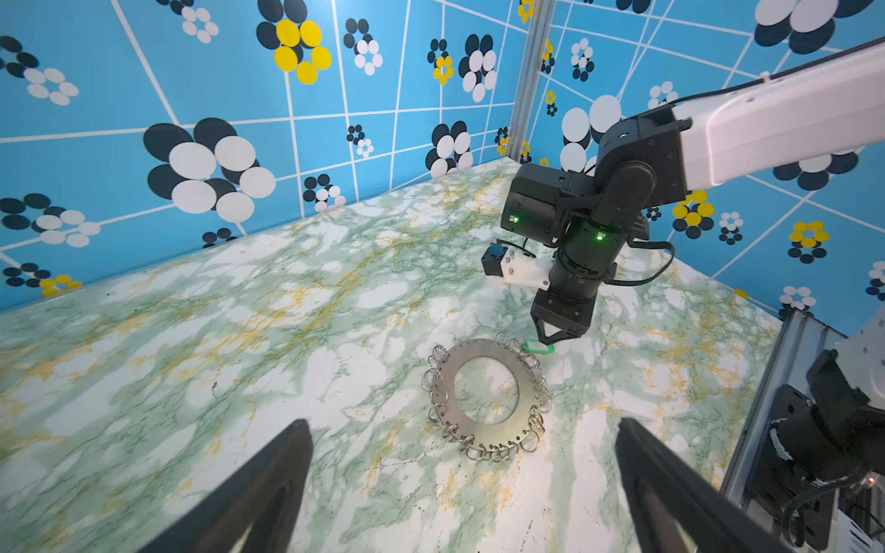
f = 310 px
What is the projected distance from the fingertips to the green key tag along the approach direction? 29.3 cm
